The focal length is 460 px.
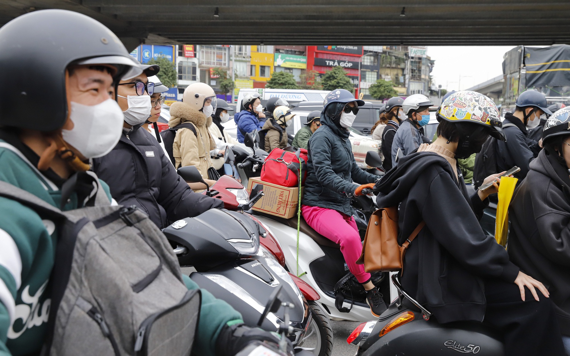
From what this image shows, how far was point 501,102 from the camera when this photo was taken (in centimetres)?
1980

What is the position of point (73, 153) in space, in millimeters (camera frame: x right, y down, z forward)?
(-569, -66, 1236)

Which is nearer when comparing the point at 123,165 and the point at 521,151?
the point at 123,165

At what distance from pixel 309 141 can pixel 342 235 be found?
0.94 meters

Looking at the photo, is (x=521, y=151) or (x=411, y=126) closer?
(x=521, y=151)

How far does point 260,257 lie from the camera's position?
8.43 ft

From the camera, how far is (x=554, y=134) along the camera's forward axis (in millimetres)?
2496

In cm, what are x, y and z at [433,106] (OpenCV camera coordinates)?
(244, -118, 753)

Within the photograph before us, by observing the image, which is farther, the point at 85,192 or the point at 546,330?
the point at 546,330

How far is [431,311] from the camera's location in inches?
91.3

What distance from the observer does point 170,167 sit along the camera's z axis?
2885mm

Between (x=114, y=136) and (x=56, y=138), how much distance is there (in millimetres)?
153

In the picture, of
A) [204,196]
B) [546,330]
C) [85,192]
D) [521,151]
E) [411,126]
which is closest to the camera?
[85,192]

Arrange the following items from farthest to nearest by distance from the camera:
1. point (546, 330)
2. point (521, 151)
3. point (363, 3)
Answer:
point (363, 3) → point (521, 151) → point (546, 330)

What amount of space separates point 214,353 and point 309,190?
9.17 feet

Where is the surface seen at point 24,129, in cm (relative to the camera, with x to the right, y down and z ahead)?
(-68, -13, 121)

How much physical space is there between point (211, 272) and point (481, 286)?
134 centimetres

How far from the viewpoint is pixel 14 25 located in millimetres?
1211

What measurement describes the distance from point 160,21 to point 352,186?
1287 centimetres

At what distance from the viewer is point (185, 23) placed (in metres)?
14.7

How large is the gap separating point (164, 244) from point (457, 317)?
1.58 m

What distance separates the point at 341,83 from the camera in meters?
59.8

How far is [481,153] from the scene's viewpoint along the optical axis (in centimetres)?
562
